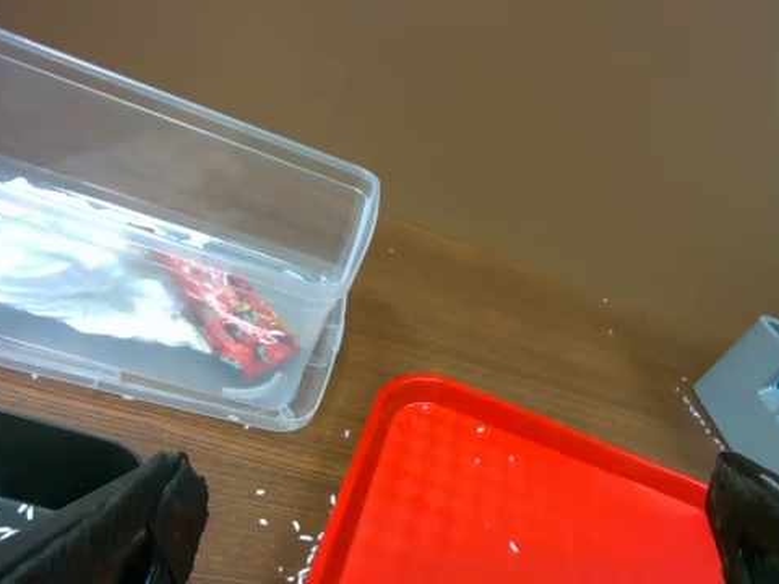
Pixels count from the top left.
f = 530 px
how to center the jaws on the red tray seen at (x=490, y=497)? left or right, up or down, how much Right: 2.2 centimetres and down: 18.1 centimetres.
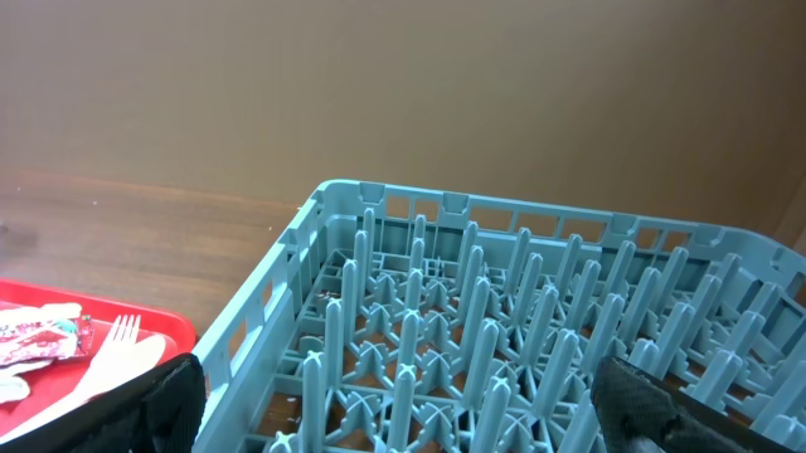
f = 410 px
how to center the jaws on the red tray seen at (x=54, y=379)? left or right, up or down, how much Left: 25.7 centimetres and down: 15.8 centimetres.
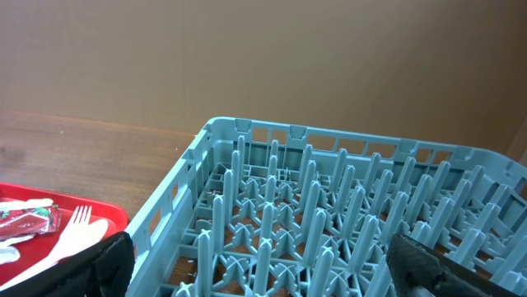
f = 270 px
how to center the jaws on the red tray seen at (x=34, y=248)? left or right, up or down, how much Left: 25.8 centimetres and down: 15.7 centimetres.
